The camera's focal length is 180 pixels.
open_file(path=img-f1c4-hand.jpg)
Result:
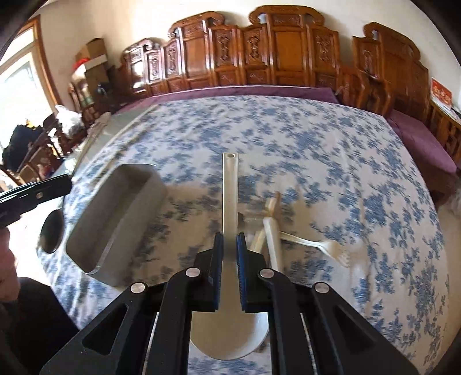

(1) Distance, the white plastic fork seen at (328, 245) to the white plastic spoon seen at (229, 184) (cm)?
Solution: 14.7 centimeters
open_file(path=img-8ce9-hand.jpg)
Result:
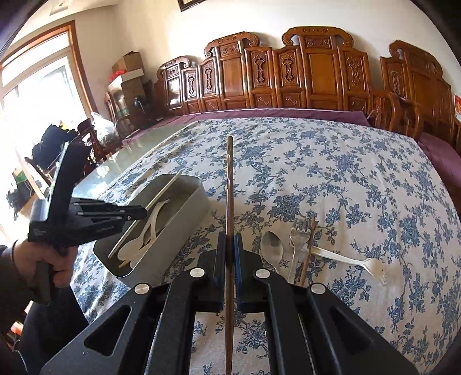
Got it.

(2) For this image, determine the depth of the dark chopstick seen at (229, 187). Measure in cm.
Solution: 14.4 centimeters
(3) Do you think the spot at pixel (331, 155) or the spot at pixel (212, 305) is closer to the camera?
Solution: the spot at pixel (212, 305)
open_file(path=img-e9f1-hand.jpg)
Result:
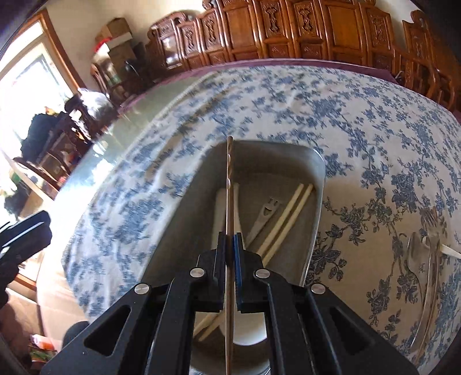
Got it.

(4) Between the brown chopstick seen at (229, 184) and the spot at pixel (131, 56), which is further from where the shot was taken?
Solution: the spot at pixel (131, 56)
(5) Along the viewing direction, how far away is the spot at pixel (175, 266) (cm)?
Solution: 15.9 centimeters
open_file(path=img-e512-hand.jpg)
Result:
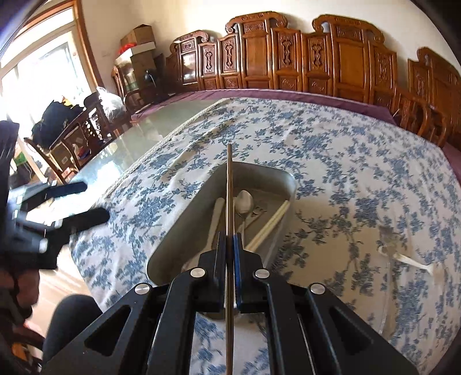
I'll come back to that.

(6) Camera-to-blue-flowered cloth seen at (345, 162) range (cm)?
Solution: 31.0 centimeters
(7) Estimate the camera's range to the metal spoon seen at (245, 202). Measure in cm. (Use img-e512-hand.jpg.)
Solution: 26.7 centimeters
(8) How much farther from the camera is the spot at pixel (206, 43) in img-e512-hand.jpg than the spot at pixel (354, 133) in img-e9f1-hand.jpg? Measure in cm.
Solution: 93.9 centimeters
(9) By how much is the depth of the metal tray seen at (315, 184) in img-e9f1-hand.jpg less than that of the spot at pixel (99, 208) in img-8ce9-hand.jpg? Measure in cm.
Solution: 3.5 centimeters
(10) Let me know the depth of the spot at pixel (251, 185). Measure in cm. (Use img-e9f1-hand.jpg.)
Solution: 21.3 centimeters
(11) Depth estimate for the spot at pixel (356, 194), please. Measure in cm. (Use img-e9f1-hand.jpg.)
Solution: 16.9 centimeters
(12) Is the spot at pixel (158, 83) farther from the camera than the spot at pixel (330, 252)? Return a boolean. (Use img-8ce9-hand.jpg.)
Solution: true
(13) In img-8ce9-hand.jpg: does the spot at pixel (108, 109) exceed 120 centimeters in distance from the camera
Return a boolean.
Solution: true
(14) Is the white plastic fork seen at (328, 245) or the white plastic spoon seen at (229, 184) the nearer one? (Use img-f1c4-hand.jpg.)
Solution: the white plastic spoon
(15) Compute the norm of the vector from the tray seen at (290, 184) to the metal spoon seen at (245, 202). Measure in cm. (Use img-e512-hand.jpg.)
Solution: 7.1 centimeters
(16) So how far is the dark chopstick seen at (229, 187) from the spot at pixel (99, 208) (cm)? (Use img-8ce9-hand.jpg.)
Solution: 20.9 centimeters
